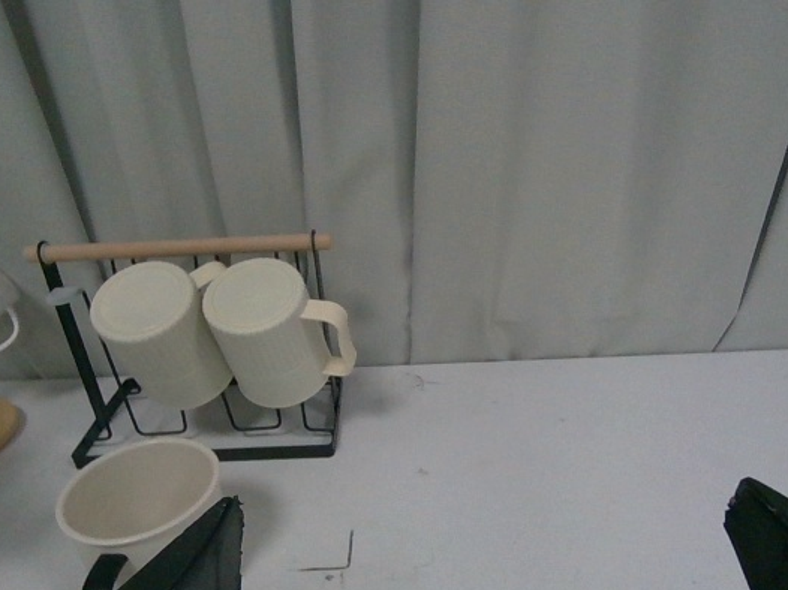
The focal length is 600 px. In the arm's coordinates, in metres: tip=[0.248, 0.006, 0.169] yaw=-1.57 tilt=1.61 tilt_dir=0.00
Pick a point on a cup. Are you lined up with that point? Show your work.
Cup: pixel (137, 491)
Going straight down, the gripper lands: below the image
Offset right in the image ≈ -0.201 m
Offset up in the image ≈ 0.240 m
Image right, in the arm's axes = (cos(yaw), sin(yaw)) = (cos(-1.57), sin(-1.57)) = (0.001, -1.000)
Image up, in the arm's axes = (-sin(yaw), cos(yaw)) = (1.000, 0.001)
Move = offset right × image right + offset up × image up = -0.201 × (0.001, -1.000) + 0.240 × (1.000, 0.001) = (0.240, 0.201) m
Target = tip + move = (0.248, 0.006) + (0.240, 0.201) = (0.488, 0.207) m
Length of the move = √(0.240² + 0.201²) = 0.313 m
Lined up (within 0.02 m)? 0.313 ≥ 0.02, so no
